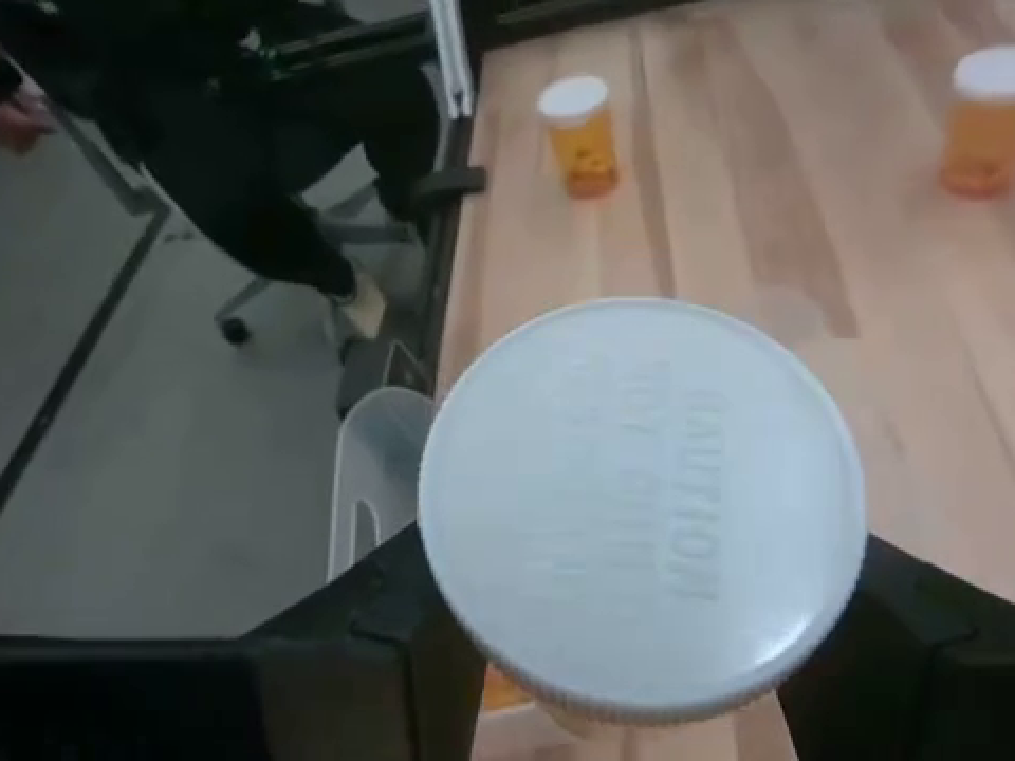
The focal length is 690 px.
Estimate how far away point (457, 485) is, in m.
0.066
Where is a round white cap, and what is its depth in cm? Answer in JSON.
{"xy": [574, 96], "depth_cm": 42.9}
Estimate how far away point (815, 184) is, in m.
0.425
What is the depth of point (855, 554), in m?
0.061
